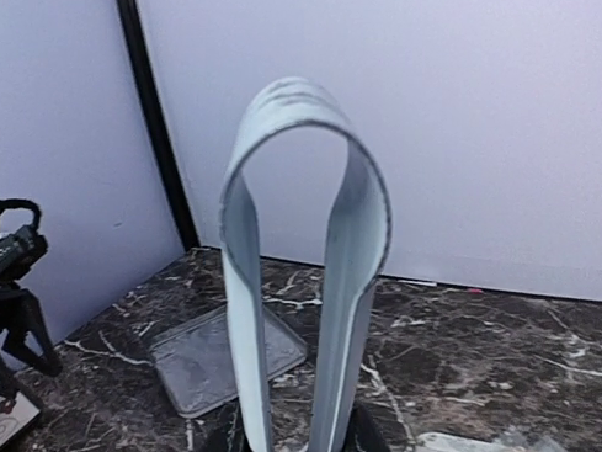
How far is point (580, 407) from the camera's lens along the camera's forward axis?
1.145ft

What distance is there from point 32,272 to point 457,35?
2.489ft

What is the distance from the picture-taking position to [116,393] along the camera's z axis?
0.51 metres

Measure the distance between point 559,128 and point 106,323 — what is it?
750 millimetres

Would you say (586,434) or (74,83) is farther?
(74,83)

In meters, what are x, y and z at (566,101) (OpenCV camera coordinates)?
(0.325, -0.147, 0.428)

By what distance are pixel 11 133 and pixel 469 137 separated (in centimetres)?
71.0

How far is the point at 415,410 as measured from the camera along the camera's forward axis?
16.18 inches

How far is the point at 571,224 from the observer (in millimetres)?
487

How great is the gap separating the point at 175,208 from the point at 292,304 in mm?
393

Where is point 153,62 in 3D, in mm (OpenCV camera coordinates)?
(-297, -327, 767)

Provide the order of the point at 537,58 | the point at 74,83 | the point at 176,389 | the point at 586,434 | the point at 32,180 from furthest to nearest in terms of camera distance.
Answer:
1. the point at 74,83
2. the point at 32,180
3. the point at 176,389
4. the point at 537,58
5. the point at 586,434

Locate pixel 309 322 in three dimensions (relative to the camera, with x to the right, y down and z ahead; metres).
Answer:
(0.012, 0.137, 0.592)

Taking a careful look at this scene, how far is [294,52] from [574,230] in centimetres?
47.8

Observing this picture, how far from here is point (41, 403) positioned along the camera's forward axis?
48.6cm

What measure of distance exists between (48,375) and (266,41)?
0.55 m

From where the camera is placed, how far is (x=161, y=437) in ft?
1.41

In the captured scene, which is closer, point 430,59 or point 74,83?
point 430,59

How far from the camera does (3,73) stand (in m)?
0.55

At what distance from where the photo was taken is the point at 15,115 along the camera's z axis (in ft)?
1.90

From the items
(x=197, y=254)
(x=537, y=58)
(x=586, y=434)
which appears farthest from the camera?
(x=197, y=254)

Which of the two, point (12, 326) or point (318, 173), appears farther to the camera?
point (318, 173)

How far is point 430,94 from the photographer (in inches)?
20.56
